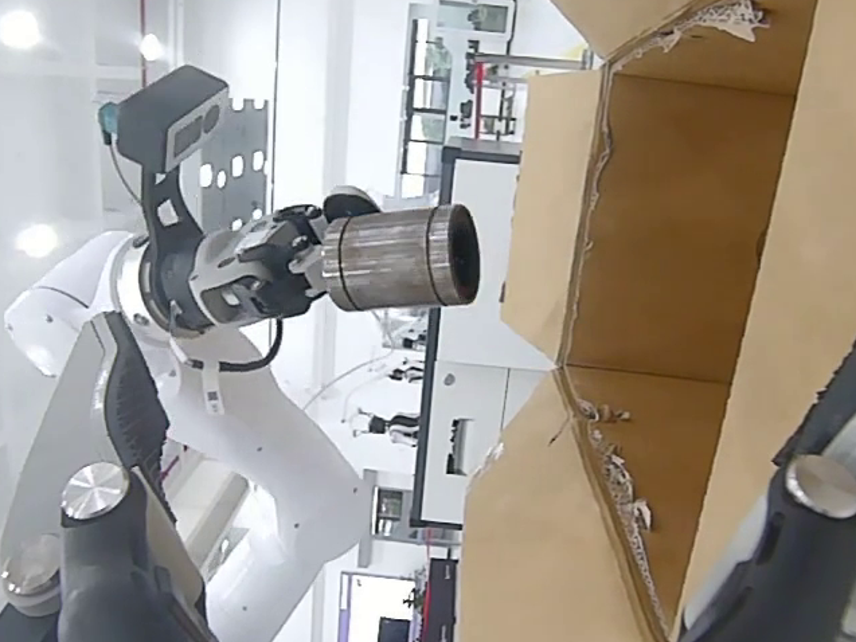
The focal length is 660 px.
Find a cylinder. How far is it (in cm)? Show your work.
Position in the image: (410, 254)
Opposite edges: (321, 268), (479, 252)
Size in pixels = √((479 - 321)² + (268 - 252)²) = 159 px
Real size ≈ 8.5 cm
Distance from the camera = focal length × real size / size in pixels = 660 × 8.5 / 159 = 35.3 cm
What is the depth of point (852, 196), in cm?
13.5
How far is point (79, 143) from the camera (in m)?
4.657
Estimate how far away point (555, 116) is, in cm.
53.6
